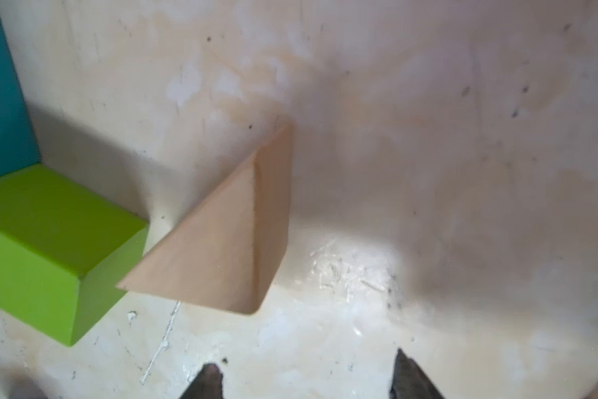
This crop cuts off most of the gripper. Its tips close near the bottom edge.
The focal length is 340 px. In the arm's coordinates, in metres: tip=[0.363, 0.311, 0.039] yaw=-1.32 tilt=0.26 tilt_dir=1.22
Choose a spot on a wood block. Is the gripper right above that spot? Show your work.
Wood block: at (23, 238)
Spot straight below the gripper: (325, 320)
Gap right in the picture ≈ -0.083 m
Gap up in the picture ≈ 0.034 m
Picture right, in the arm's axes = (cos(yaw), sin(yaw)) = (cos(-1.32), sin(-1.32)) = (0.248, -0.969)
Picture up, in the arm's axes = (-sin(yaw), cos(yaw)) = (0.969, 0.248)
Move = gap right · picture right + gap up · picture up = -0.083 · (0.248, -0.969) + 0.034 · (0.969, 0.248) = (0.012, 0.089) m
Target = tip + move = (0.363, 0.311) + (0.012, 0.089) = (0.375, 0.400) m
Length of the move = √(0.012² + 0.089²) = 0.090 m
Lined up (within 0.02 m)? 0.090 ≥ 0.02, so no
